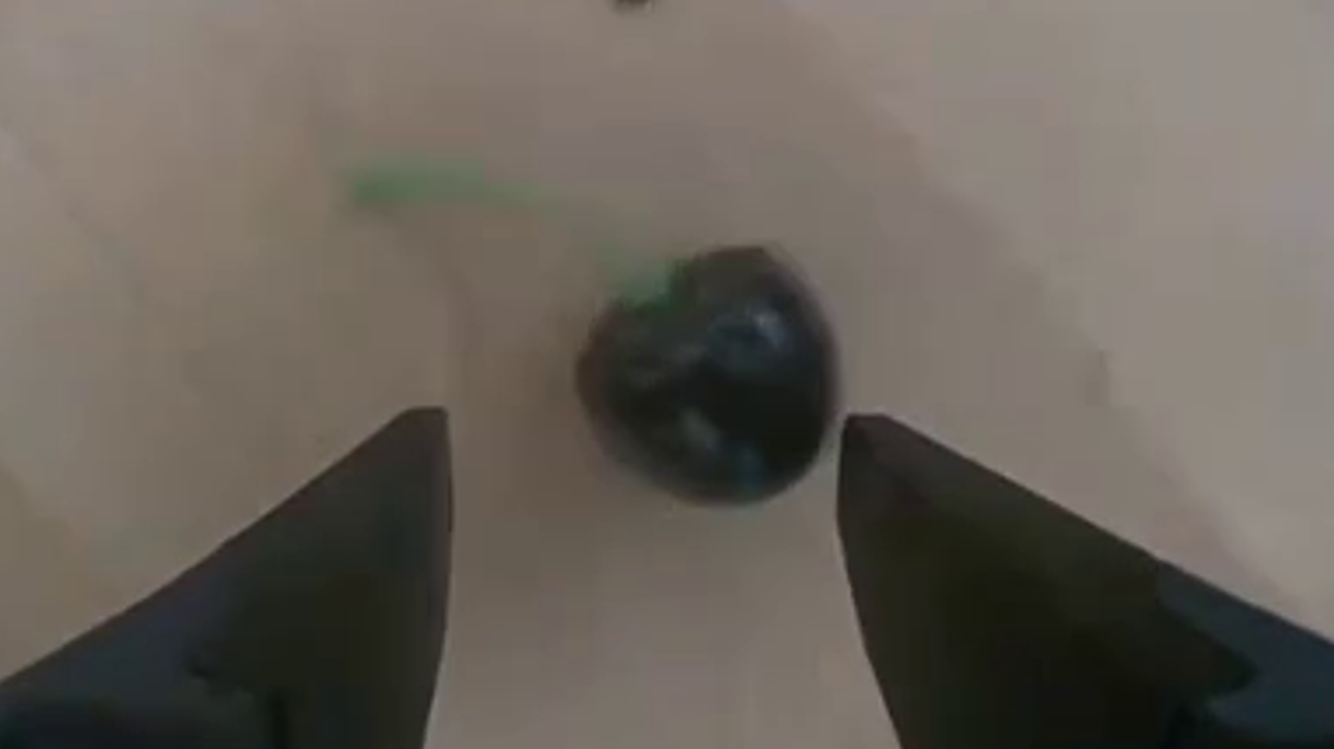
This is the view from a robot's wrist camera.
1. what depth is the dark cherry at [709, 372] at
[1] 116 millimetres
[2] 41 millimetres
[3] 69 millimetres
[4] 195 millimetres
1
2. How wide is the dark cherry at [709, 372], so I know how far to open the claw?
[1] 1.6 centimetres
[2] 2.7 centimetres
2
